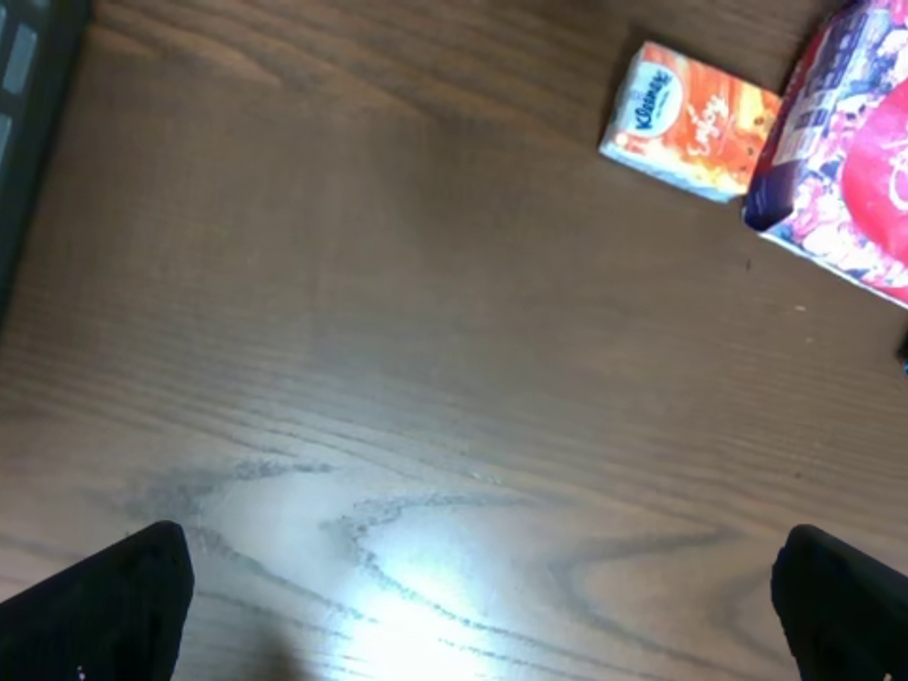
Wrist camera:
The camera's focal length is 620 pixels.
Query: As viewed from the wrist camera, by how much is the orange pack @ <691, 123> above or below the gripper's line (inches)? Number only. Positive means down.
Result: -1.5
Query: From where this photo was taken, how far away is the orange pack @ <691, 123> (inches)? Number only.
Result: 11.6
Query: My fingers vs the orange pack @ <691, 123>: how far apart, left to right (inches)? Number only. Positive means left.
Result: -4.0
